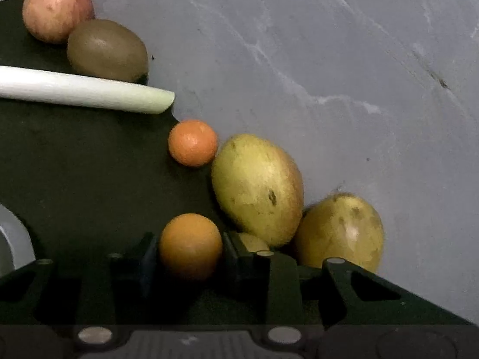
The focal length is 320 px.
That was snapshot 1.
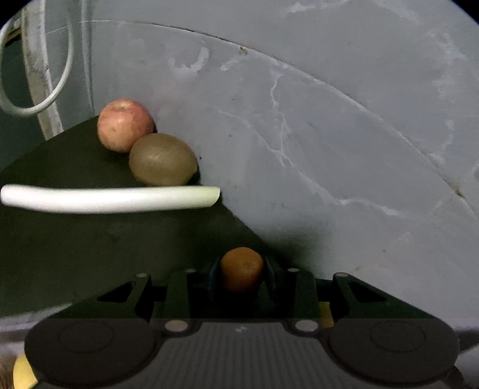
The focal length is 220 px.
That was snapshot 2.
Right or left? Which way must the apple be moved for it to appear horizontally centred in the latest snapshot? right
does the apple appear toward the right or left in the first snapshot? left
